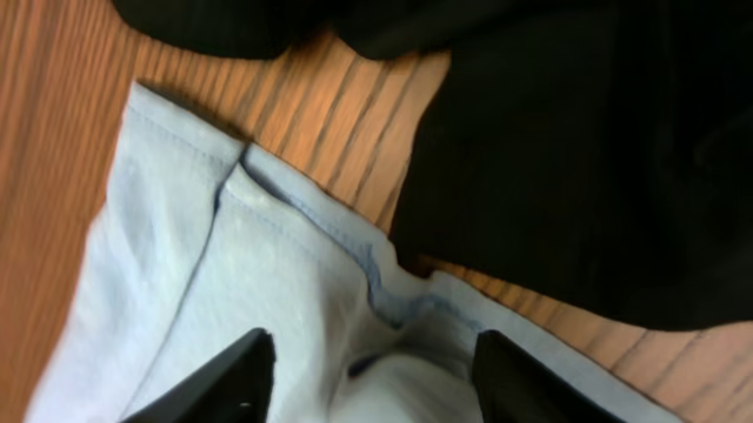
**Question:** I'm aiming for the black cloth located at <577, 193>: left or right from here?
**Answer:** Right.

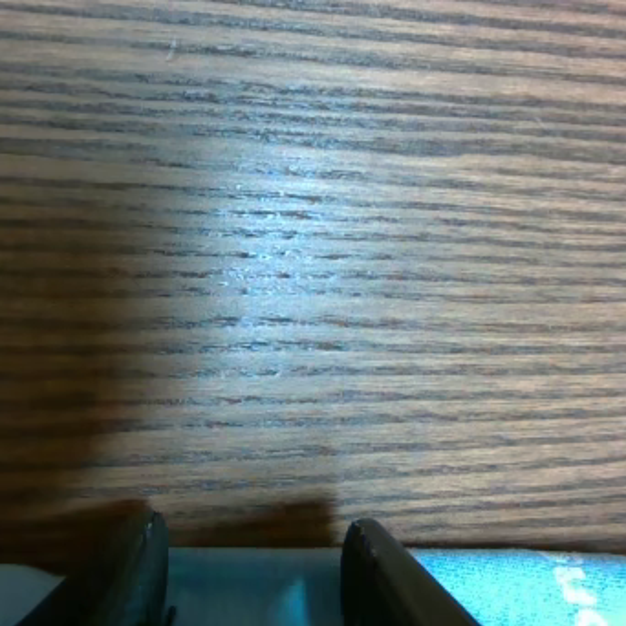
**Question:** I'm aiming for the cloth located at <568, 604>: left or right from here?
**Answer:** Right.

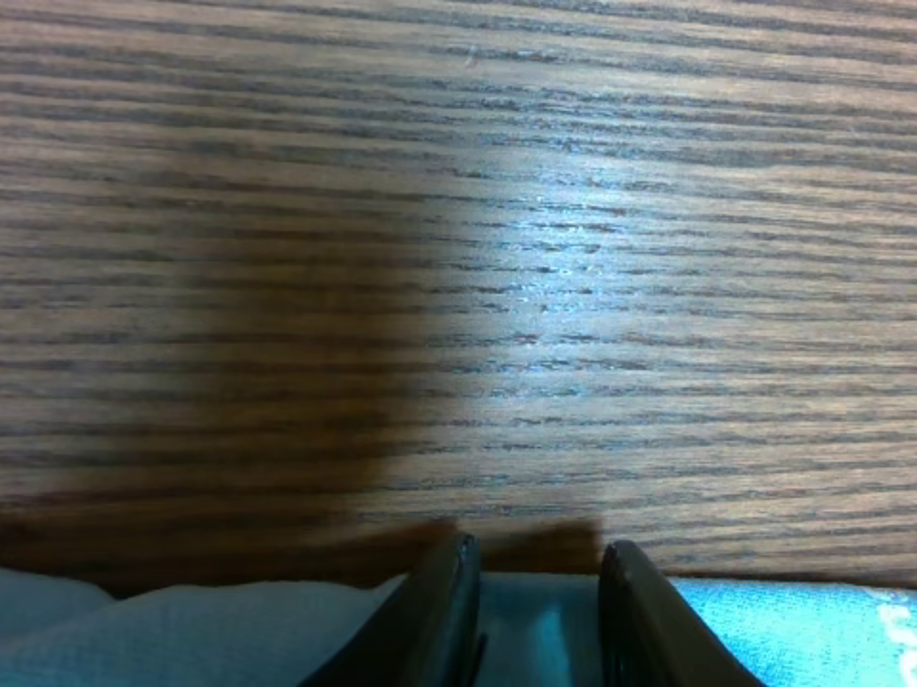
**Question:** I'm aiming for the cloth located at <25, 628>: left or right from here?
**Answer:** Left.

